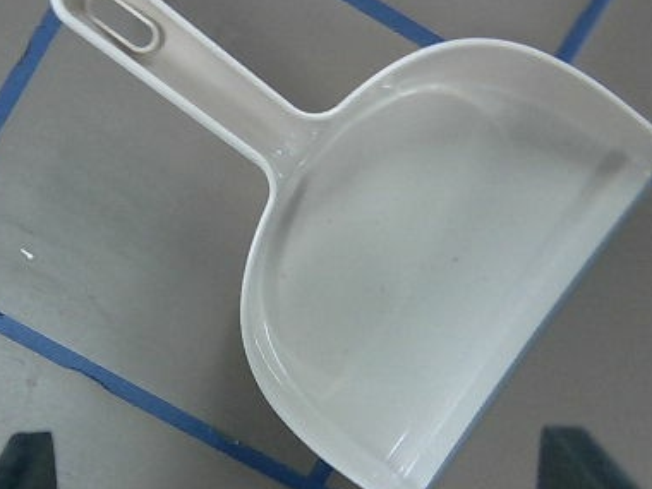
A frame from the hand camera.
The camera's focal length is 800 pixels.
What's the spacing between the jaw tips and the dustpan handle @ [115, 6]? Approximately 292 millimeters
